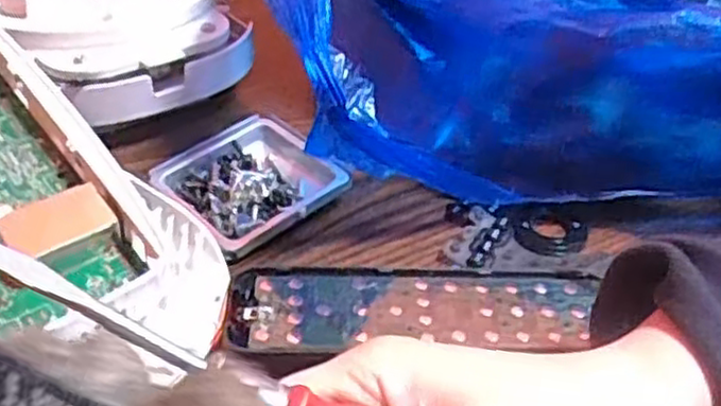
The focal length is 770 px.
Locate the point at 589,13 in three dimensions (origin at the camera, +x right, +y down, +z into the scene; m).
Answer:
(0.097, -0.080, 0.323)

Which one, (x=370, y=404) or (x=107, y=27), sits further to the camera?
(x=107, y=27)

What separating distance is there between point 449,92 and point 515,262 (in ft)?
0.292

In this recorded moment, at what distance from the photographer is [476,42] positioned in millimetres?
347

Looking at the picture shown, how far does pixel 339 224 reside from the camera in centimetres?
35.3

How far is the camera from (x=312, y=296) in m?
0.294

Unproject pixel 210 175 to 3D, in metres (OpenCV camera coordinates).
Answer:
(-0.070, -0.013, 0.364)

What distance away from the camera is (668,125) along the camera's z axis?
32.8cm

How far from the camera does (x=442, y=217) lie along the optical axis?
0.358 metres

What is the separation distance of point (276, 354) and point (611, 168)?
178 millimetres

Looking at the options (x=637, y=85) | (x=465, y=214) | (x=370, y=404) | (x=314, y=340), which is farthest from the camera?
(x=465, y=214)

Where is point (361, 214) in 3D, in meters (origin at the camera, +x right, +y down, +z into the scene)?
(0.001, 0.005, 0.358)

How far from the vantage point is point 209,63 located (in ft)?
1.280

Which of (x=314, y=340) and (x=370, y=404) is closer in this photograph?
(x=370, y=404)

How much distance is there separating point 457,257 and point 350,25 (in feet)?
0.447

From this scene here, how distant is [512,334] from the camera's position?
11.19 inches

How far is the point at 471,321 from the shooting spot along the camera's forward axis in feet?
0.941

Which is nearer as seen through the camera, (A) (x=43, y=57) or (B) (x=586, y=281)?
(B) (x=586, y=281)

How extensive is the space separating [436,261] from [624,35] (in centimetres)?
12.3

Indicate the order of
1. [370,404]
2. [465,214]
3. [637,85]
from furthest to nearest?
[465,214], [637,85], [370,404]

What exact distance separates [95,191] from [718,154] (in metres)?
0.263

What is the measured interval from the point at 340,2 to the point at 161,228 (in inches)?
6.11

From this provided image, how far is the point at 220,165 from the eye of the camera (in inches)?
14.50
